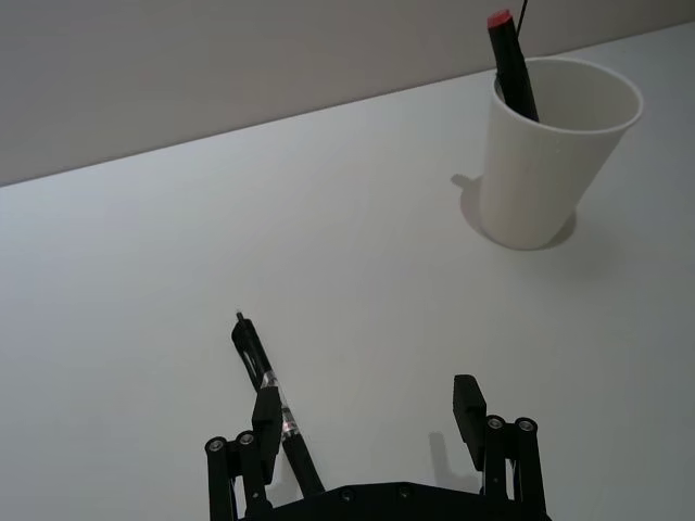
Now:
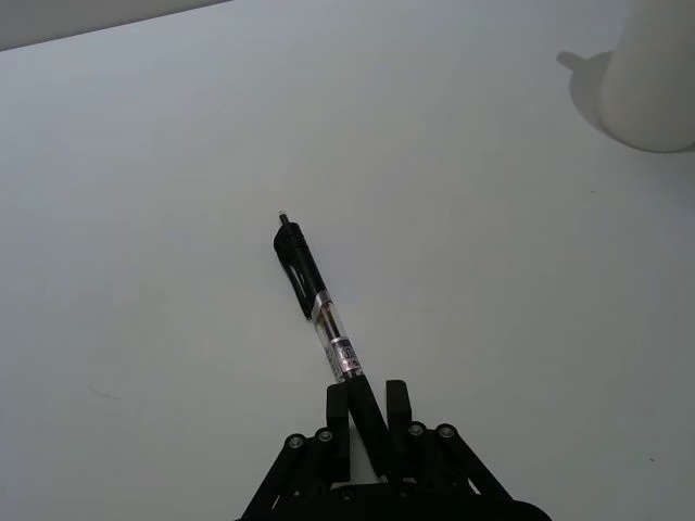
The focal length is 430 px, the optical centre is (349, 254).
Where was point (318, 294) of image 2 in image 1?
[265, 373]
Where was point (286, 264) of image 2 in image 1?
[241, 351]
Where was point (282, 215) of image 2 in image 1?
[238, 313]
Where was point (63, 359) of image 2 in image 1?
[63, 438]
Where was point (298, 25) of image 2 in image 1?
[254, 158]
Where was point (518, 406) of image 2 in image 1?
[416, 451]
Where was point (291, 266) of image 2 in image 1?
[245, 352]
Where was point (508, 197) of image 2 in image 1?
[412, 289]
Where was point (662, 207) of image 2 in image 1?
[525, 291]
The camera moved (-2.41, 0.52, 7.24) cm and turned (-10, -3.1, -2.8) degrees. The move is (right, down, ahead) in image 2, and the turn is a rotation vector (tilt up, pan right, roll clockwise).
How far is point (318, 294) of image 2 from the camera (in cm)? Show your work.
In image 1: (265, 373)
Lens distortion: small
Corrected for the turn = (265, 373) rotated by (10, 3.1, 2.8) degrees = (288, 291)
Shift in x = 288 - 318 = -30 px
Pixels from centre = 288 - 349 = -61 px
Depth = (focal length · move right - pixels from centre · move ahead) / shift = (430 · (-2.41) - (-61) · 7.24) / (-30) = (-1036.3 - (-441.64)) / (-30) = -594.66 / (-30) = 19.8 cm
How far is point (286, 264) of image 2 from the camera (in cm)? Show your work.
In image 1: (241, 351)
Lens distortion: small
Corrected for the turn = (241, 351) rotated by (10, 3.1, 2.8) degrees = (265, 269)
Shift in x = 265 - 286 = -21 px
Pixels from centre = 265 - 349 = -84 px
Depth = (focal length · move right - pixels from centre · move ahead) / shift = (430 · (-2.41) - (-84) · 7.24) / (-21) = (-1036.3 - (-608.16)) / (-21) = -428.14 / (-21) = 20.4 cm
